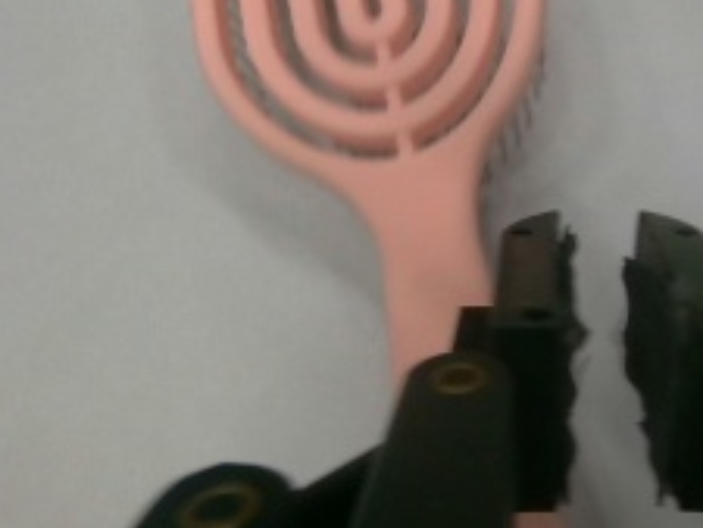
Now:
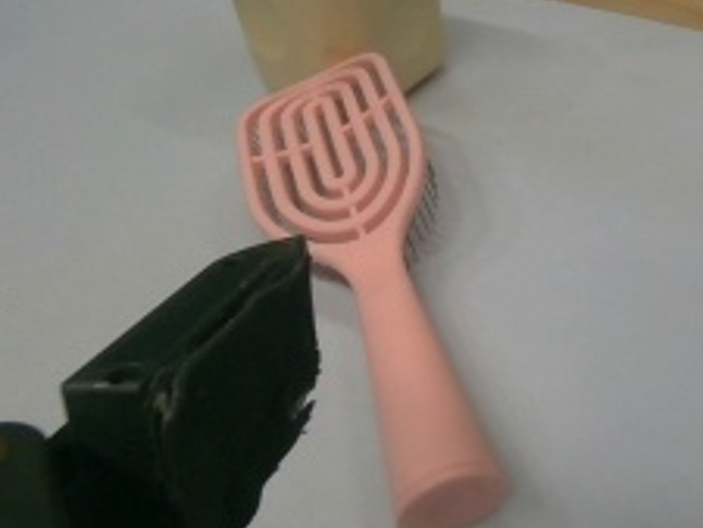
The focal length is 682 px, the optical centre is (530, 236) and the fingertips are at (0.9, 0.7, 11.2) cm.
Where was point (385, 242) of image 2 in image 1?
[448, 174]
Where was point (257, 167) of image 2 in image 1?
out of view
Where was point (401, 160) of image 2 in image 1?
[496, 11]
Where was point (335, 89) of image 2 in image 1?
out of view
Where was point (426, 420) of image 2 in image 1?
out of view
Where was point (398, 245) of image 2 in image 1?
[470, 184]
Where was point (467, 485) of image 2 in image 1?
out of view
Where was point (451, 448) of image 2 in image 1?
out of view
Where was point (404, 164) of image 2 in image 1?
[502, 19]
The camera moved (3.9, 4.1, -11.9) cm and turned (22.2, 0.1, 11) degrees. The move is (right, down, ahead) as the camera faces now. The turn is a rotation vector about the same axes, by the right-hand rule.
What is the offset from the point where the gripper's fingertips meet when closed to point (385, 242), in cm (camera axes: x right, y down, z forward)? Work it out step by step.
In image 1: (448, 174)
Lens distortion: small
Without the rotation = (448, 174) rotated by (-22.2, -0.1, -11) degrees = (459, 461)
Shift in y = 461 - 242 = 219 px
Pixels from centre = 461 - 236 = 225 px
Depth = (focal length * move down - pixels from centre * move ahead) / shift = (682 * 4.1 - 225 * (-11.9)) / 219 = (2796.2 - (-2677.5)) / 219 = 5473.7 / 219 = 25.0 cm
Right of the camera = (x - centre x) * depth / focal length = (385 - 530) * 25.0 / 682 = -5.3 cm
Down from the camera = (y - centre y) * depth / focal length = (242 - 236) * 25.0 / 682 = 0.2 cm
Offset = (right, down, depth) - fingertips = (-5.3, 0.2, 25.0) - (0.9, 0.7, 11.2) = (-6.2, -0.5, 13.8) cm
Would closing now pinch that exact spot? no
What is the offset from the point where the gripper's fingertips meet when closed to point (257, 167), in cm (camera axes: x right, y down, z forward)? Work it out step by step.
In image 1: out of view, so can't triangulate
Estimated depth ~ 27.3 cm
Right of the camera = (x - centre x) * depth / focal length = (257 - 530) * 27.3 / 682 = -10.9 cm
Down from the camera = (y - centre y) * depth / focal length = (167 - 236) * 27.3 / 682 = -2.8 cm
Offset = (right, down, depth) - fingertips = (-10.9, -2.8, 27.3) - (0.9, 0.7, 11.2) = (-11.8, -3.5, 16.1) cm
Would closing now pinch that exact spot? no
